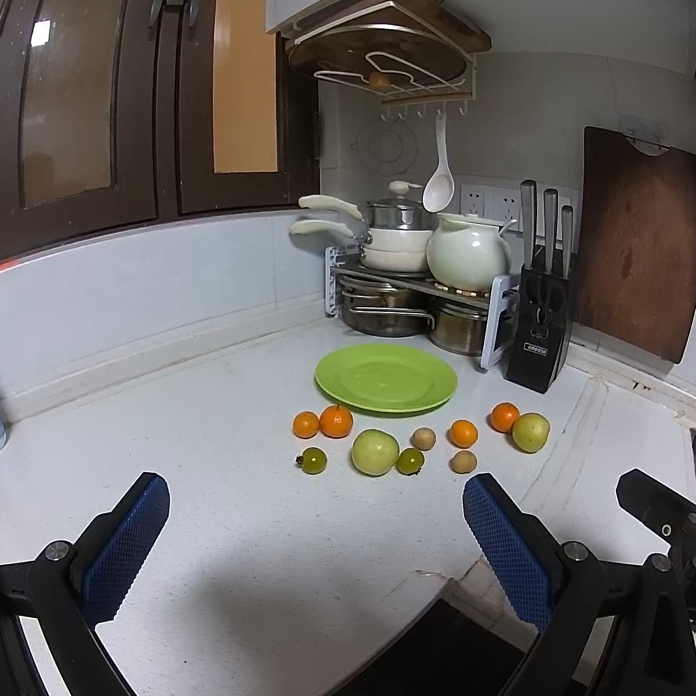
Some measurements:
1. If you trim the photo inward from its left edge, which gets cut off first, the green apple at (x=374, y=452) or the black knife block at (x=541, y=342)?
the green apple
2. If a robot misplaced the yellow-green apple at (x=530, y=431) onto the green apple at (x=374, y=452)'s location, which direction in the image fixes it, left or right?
right
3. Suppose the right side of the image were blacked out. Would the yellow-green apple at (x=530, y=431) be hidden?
yes
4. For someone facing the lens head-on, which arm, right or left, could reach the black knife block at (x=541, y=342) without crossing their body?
left
